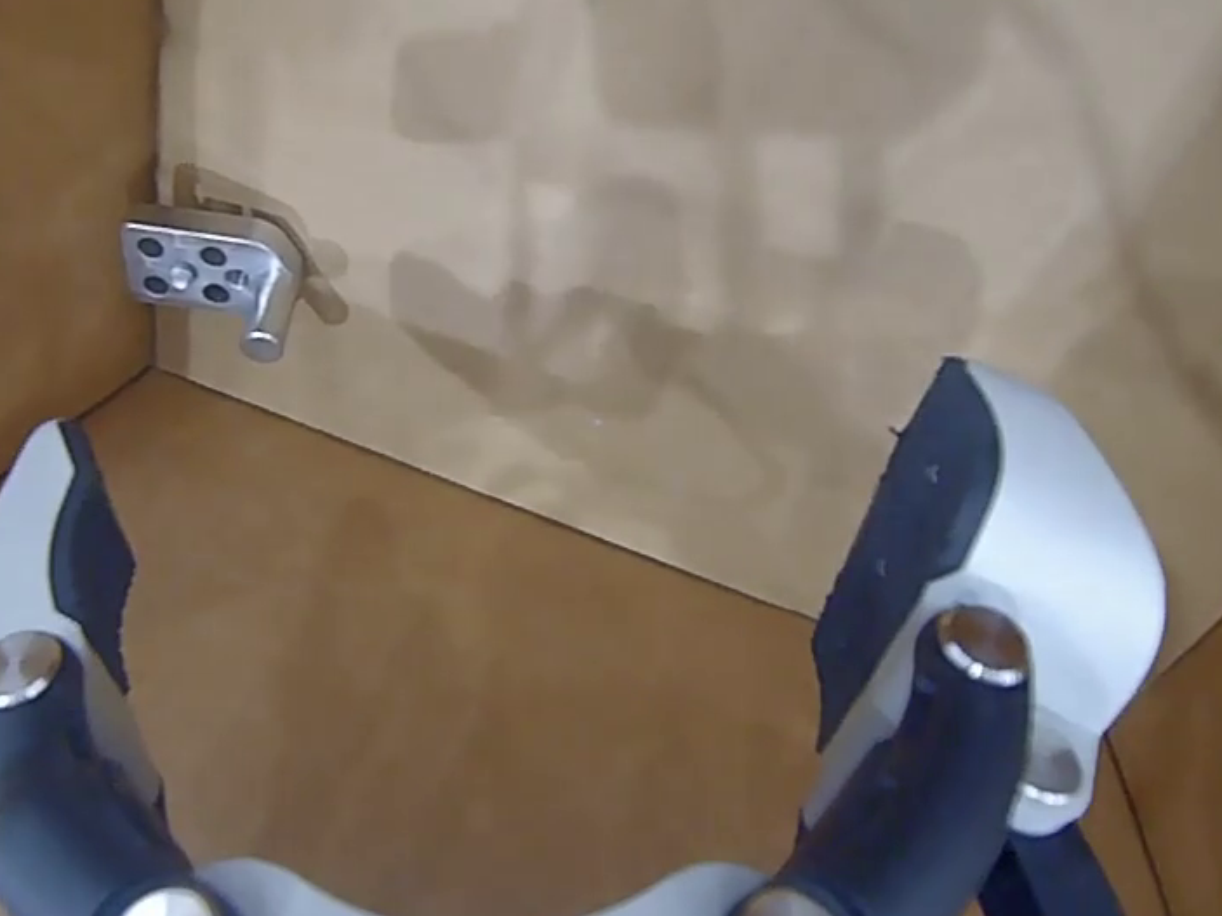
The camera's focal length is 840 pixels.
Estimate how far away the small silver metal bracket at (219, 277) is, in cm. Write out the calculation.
Actual size: about 4.5 cm
Endpoints: (121, 251), (296, 299)
Size in pixels = sqrt((296 - 121)^2 + (299 - 251)^2) = 181 px
Depth = focal length * actual size / size in pixels = 840 * 4.5 / 181 = 20.9 cm
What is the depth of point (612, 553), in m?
0.23
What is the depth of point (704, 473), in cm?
21.1
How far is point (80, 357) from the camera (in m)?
0.21
